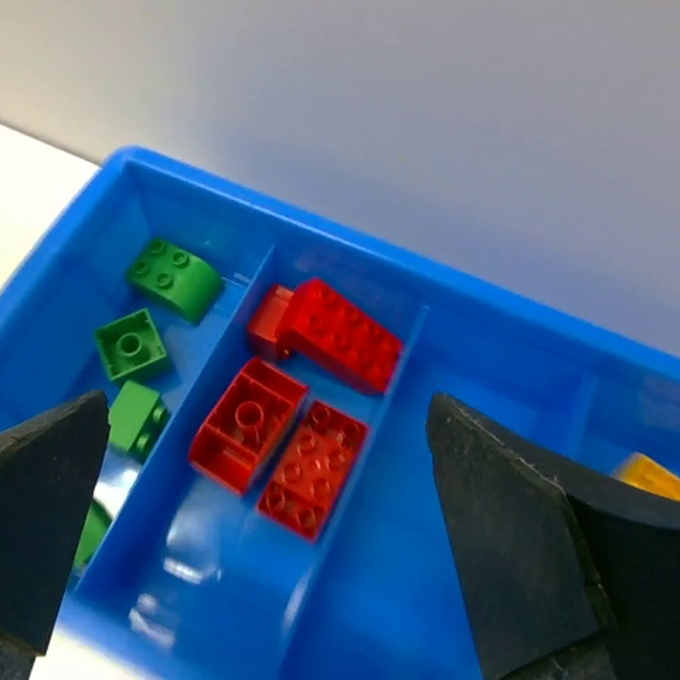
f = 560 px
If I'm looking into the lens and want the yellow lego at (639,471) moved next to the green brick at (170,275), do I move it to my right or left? right
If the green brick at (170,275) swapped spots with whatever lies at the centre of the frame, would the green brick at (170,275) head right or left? right
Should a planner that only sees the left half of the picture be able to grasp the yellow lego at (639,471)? no
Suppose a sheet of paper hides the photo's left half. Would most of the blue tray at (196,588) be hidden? yes
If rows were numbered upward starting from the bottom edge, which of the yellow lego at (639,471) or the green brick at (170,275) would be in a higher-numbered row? the green brick
